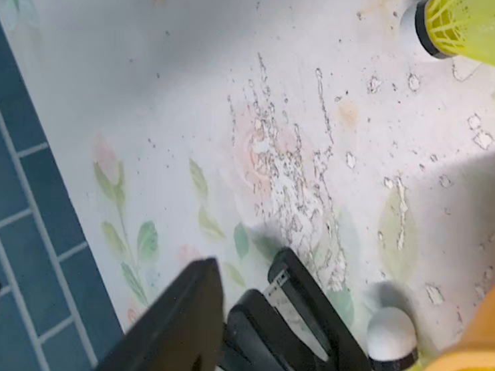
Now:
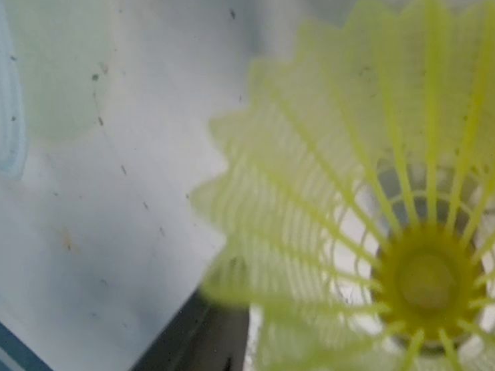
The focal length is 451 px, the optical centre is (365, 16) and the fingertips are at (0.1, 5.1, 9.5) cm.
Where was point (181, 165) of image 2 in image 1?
out of view
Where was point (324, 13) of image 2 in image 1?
out of view
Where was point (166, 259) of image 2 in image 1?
[243, 28]
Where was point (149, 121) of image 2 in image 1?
out of view
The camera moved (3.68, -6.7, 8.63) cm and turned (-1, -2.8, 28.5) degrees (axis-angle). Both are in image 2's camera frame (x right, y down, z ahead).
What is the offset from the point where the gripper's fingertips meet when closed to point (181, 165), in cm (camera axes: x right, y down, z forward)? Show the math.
Same point in image 1: out of view, so can't triangulate
Depth by eye ~ 16.1 cm
Right of the camera ~ -6.6 cm
Down from the camera ~ 4.9 cm
From the fingertips = (right, down, depth) - fingertips = (-6.6, 4.9, 16.1) - (0.1, 5.1, 9.5) = (-6.7, -0.2, 6.6) cm
If I closed now, would that point be between the fingertips? no
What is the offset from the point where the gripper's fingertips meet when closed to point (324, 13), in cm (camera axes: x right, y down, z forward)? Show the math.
Same point in image 1: out of view, so can't triangulate
Depth by eye ~ 10.5 cm
Right of the camera = (x - centre x) * depth / focal length = (324 - 365) * 10.5 / 451 = -1.0 cm
Down from the camera = (y - centre y) * depth / focal length = (13 - 16) * 10.5 / 451 = -0.1 cm
From the fingertips = (right, down, depth) - fingertips = (-1.0, -0.1, 10.5) - (0.1, 5.1, 9.5) = (-1.1, -5.2, 1.0) cm
If I closed now, would that point be between the fingertips? no
